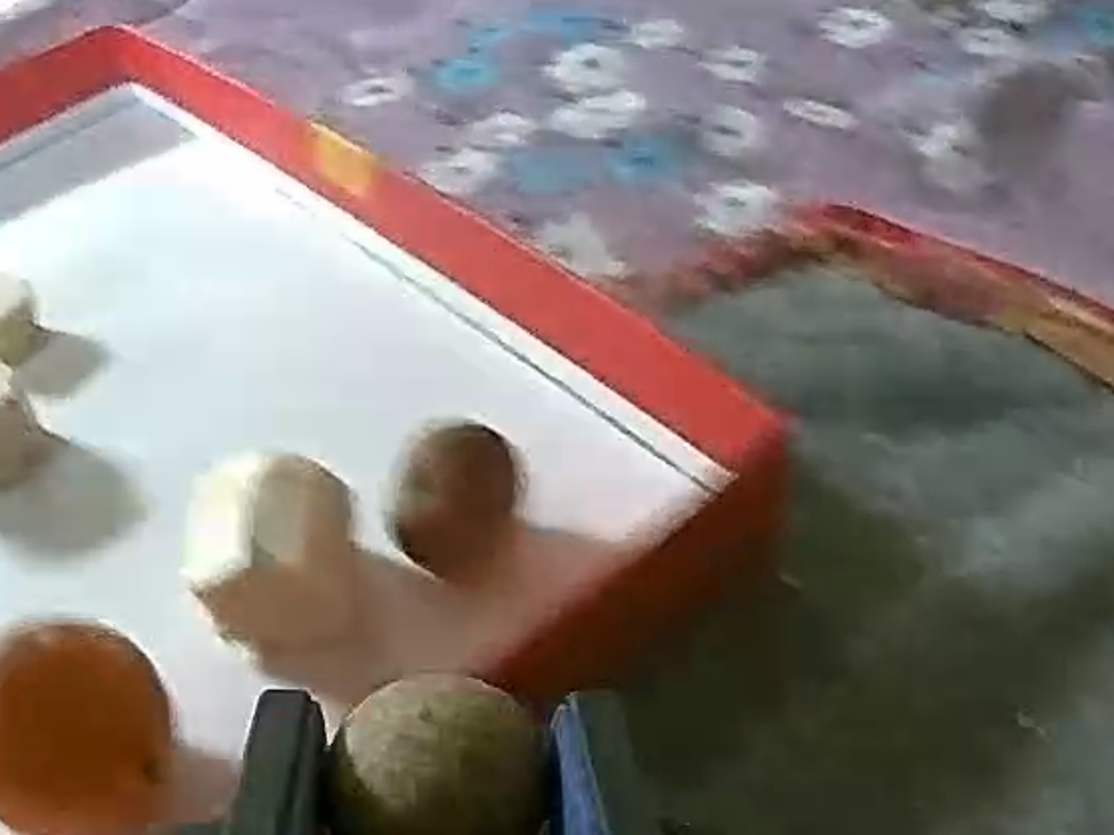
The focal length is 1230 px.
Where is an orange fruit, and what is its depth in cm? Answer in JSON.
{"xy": [66, 722], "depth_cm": 17.0}
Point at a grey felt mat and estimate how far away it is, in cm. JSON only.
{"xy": [1103, 662], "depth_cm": 18.7}
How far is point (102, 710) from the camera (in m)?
0.172
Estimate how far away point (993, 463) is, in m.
0.219
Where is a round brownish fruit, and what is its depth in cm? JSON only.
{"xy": [429, 772], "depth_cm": 10.9}
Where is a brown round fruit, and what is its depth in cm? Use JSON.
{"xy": [459, 493], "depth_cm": 20.6}
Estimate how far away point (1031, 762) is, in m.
0.178
